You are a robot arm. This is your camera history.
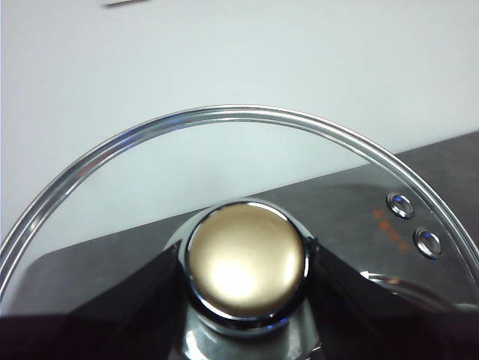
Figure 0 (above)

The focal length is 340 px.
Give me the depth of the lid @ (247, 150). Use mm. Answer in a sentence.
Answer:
Looking through the camera, the lid @ (247, 150) is about 803 millimeters away.
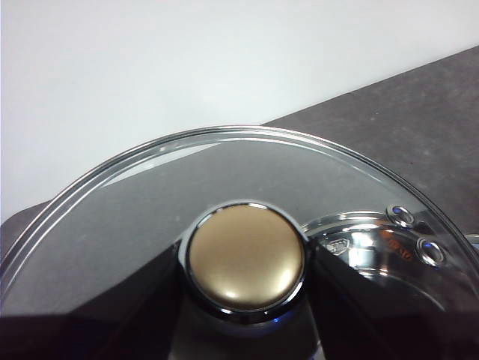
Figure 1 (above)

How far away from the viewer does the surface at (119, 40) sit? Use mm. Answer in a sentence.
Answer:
Looking through the camera, the surface at (119, 40) is about 602 millimeters away.
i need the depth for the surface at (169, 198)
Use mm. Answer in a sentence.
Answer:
From the lens, the surface at (169, 198) is about 191 millimeters away.
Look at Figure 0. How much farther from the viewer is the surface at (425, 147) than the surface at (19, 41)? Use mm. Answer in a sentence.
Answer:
With the surface at (19, 41) set to zero depth, the surface at (425, 147) sits at 388 millimeters.
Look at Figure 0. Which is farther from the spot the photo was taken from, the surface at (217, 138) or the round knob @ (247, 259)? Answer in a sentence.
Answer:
Between the surface at (217, 138) and the round knob @ (247, 259), the greater distance from the camera belongs to the surface at (217, 138).
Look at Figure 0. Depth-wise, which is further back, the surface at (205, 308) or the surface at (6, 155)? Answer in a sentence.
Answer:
Comparing the surface at (205, 308) with the surface at (6, 155), the object at greater depth is the surface at (6, 155).
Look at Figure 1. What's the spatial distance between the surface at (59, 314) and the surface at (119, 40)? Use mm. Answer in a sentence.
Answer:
Measured point to point, the surface at (59, 314) and the surface at (119, 40) are 554 millimeters apart.
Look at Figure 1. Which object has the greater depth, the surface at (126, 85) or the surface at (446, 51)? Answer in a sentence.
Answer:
Checking the surface at (126, 85) against the surface at (446, 51), the farther from the camera turns out to be the surface at (446, 51).
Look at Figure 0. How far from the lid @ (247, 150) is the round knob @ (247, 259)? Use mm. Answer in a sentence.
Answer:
The distance from the round knob @ (247, 259) to the lid @ (247, 150) is 711 millimeters.
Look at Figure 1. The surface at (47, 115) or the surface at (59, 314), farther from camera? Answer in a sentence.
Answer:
Of the surface at (47, 115) and the surface at (59, 314), the camera is farther from the surface at (47, 115).
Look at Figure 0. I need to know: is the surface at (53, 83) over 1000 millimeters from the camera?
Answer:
No
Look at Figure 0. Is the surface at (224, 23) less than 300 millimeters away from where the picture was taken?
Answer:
No
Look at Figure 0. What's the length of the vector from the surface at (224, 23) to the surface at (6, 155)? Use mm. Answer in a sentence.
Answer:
The real-world distance between the surface at (224, 23) and the surface at (6, 155) is approximately 487 millimeters.
